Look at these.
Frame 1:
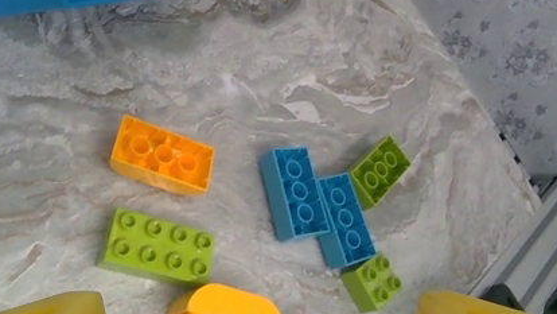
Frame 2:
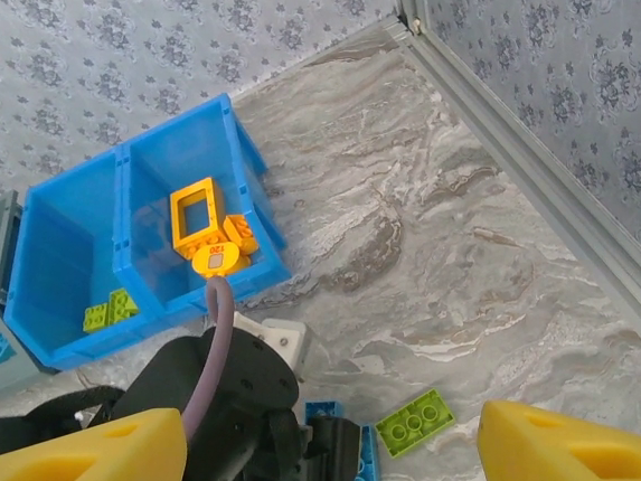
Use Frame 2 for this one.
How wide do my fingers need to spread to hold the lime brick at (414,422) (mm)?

The lime brick at (414,422): about 33 mm.

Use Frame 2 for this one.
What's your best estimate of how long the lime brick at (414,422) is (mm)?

That's around 63 mm.

